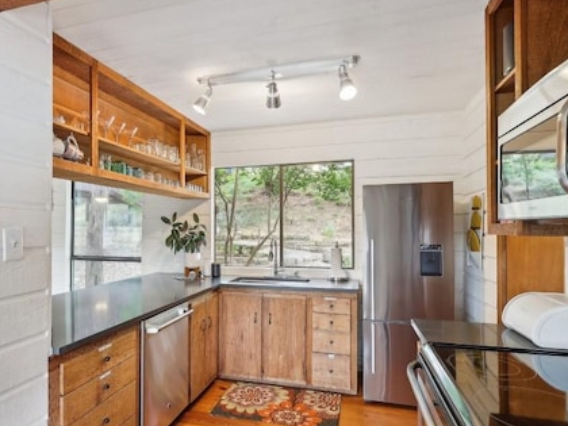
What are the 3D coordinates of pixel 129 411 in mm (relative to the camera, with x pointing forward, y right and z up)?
(2002, -828, -1061)

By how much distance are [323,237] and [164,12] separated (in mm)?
2555

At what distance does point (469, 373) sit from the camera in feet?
4.25

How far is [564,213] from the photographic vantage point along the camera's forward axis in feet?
3.78

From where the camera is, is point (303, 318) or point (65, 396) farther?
point (303, 318)

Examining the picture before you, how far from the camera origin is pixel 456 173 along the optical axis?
359cm

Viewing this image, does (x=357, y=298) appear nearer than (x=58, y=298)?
No

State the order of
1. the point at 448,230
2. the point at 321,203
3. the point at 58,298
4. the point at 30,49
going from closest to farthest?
the point at 30,49, the point at 58,298, the point at 448,230, the point at 321,203

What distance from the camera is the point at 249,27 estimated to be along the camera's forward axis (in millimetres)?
1936

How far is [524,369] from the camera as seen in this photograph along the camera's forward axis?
1360 mm

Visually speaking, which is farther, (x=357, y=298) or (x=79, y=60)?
(x=357, y=298)

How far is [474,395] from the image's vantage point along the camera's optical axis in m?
1.12

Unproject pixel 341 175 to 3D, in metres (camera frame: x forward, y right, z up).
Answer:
(3.84, 0.52, 0.35)

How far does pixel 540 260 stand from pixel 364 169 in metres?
1.81

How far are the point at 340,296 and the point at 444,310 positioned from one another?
2.44ft

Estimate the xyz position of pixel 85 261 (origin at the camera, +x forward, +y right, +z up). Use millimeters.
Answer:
(4348, -2303, -564)

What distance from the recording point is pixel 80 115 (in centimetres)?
222

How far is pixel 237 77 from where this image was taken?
2.50 m

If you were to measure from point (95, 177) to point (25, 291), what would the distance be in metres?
1.08

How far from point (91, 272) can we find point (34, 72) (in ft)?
11.1

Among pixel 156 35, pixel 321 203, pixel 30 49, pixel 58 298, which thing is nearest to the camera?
pixel 30 49

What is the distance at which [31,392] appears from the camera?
139cm

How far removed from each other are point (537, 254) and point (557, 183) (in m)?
1.11
